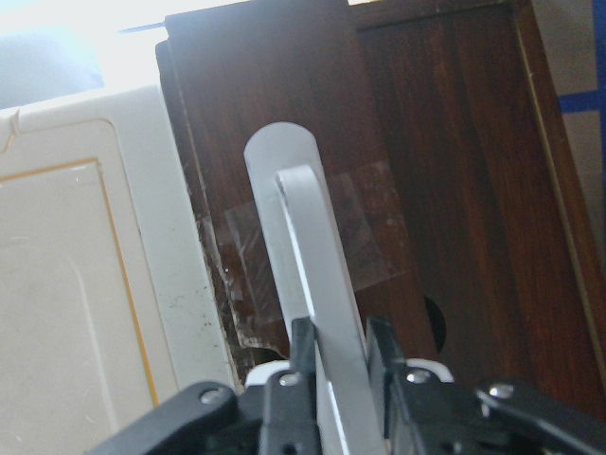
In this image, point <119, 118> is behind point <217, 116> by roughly 3 cm.
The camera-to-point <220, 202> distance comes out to 19 cm.
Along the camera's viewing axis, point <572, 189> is 24 cm out.
